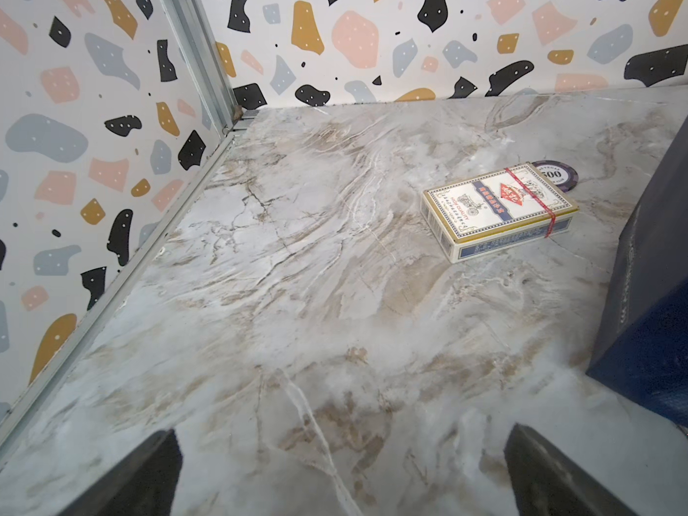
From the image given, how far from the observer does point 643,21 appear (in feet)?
1.099

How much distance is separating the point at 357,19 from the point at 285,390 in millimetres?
373

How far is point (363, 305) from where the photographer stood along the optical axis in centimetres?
22.2

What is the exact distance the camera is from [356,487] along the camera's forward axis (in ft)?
0.511

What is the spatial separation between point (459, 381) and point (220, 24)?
438mm

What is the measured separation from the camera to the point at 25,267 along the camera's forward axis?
280 mm

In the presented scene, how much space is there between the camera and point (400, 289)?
0.227 metres

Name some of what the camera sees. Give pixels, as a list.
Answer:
- poker chip (560, 175)

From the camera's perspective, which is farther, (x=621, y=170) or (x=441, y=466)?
(x=621, y=170)

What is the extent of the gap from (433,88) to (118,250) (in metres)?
0.409

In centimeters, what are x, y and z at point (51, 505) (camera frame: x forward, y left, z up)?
(16.9, 14.9, -11.8)

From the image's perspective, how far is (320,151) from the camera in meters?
0.366

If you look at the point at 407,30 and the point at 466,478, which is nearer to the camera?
the point at 466,478

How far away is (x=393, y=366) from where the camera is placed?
7.56 inches

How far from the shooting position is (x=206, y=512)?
0.516 ft

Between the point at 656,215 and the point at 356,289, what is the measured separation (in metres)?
0.165

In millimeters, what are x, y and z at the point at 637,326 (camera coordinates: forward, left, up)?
(132, -117, -25)

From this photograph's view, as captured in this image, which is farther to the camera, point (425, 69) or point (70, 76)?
point (425, 69)
